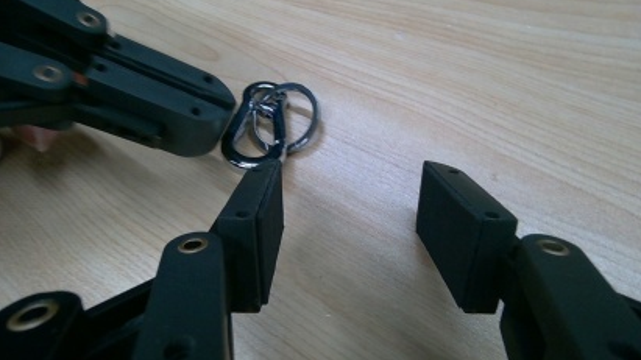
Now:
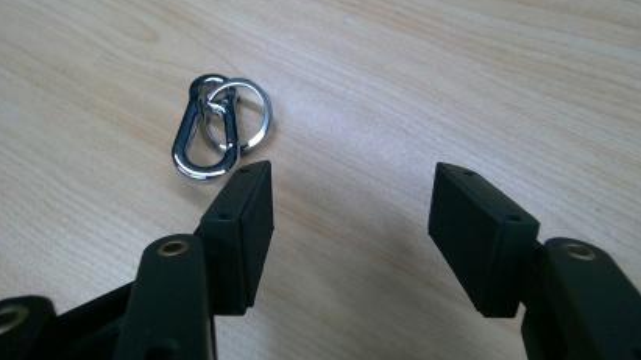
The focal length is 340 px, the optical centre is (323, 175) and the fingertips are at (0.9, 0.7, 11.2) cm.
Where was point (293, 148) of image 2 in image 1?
[338, 148]
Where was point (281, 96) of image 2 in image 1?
[330, 103]
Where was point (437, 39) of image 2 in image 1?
[488, 50]
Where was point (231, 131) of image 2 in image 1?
[279, 128]
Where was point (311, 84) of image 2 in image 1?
[359, 92]
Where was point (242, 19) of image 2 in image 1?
[296, 40]
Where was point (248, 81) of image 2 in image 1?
[297, 86]
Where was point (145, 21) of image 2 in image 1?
[210, 44]
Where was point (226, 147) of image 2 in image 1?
[273, 143]
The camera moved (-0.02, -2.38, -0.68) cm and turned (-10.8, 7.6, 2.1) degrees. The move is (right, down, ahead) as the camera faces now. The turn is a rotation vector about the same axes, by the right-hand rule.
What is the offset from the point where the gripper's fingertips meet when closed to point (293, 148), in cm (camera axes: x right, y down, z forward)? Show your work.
In image 1: (338, 148)
Lens distortion: small
Without the rotation = (338, 148) rotated by (10.8, -7.6, -2.1) degrees = (290, 82)
Disparity in y = 82 - 148 = -66 px
Pixels from centre = 82 - 175 = -93 px
Depth = (focal length · move down - pixels from centre · move ahead) / disparity = (340 · (-2.38) - (-93) · (-0.68)) / (-66) = (-809.2 - 63.24) / (-66) = -872.44 / (-66) = 13.2 cm
Right of the camera = (x - centre x) · depth / focal length = (293 - 323) · 13.2 / 340 = -1.2 cm
Down from the camera = (y - centre y) · depth / focal length = (148 - 175) · 13.2 / 340 = -1.0 cm
From the fingertips = (right, down, depth) - fingertips = (-1.2, -1.0, 13.2) - (0.9, 0.7, 11.2) = (-2.1, -1.7, 2.0) cm
Between the fingers? no
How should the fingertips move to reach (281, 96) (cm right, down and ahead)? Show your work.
In image 1: (330, 103)
Lens distortion: small
Without the rotation = (330, 103) rotated by (10.8, -7.6, -2.1) degrees = (280, 32)
Disparity in y = 32 - 96 = -64 px
Pixels from centre = 32 - 175 = -143 px
Depth = (focal length · move down - pixels from centre · move ahead) / disparity = (340 · (-2.38) - (-143) · (-0.68)) / (-64) = (-809.2 - 97.24) / (-64) = -906.44 / (-64) = 14.2 cm
Right of the camera = (x - centre x) · depth / focal length = (281 - 323) · 14.2 / 340 = -1.8 cm
Down from the camera = (y - centre y) · depth / focal length = (96 - 175) · 14.2 / 340 = -3.3 cm
From the fingertips = (right, down, depth) - fingertips = (-1.8, -3.3, 14.2) - (0.9, 0.7, 11.2) = (-2.7, -4.0, 3.0) cm
Between the fingers? no
